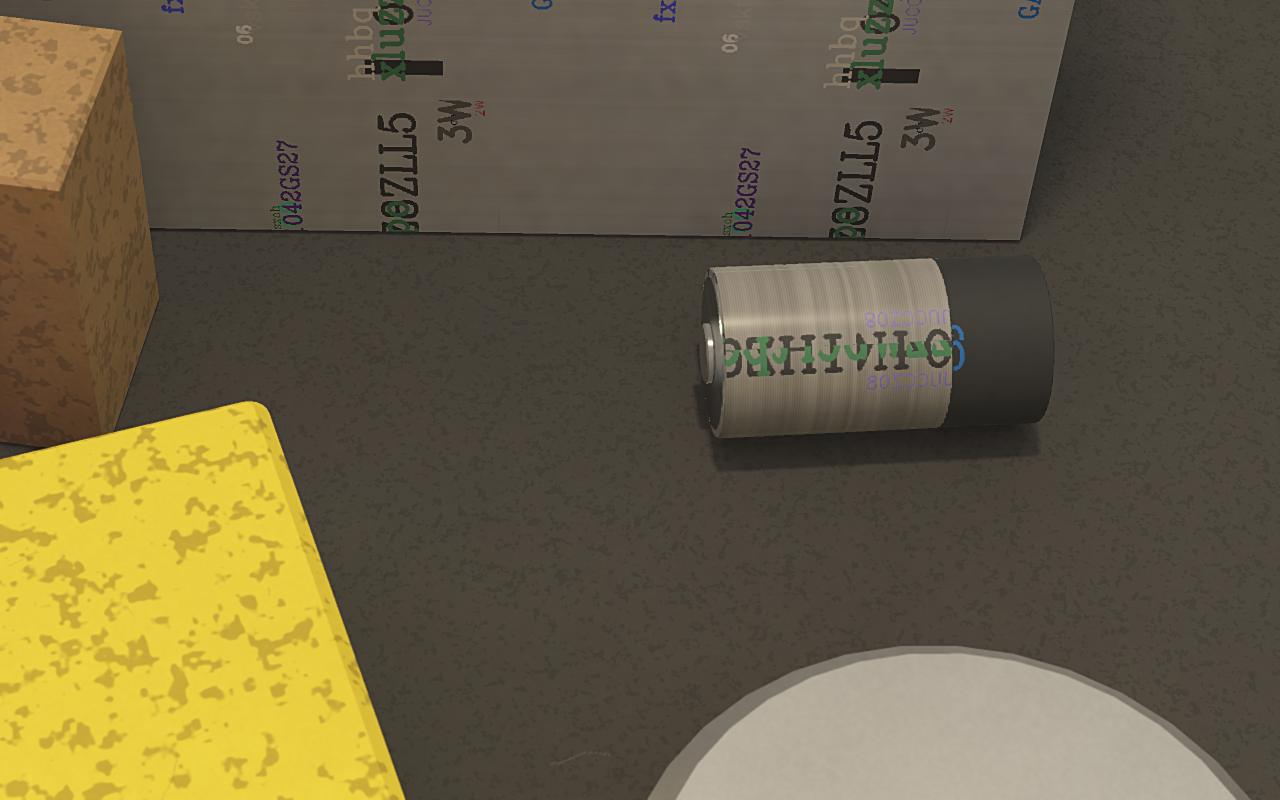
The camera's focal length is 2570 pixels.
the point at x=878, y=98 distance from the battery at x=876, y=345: 44mm
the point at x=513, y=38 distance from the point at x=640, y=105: 24mm
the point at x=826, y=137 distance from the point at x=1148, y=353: 62mm
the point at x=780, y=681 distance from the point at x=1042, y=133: 120mm
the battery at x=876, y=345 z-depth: 380mm
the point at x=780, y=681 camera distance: 329mm
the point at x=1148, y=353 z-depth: 412mm
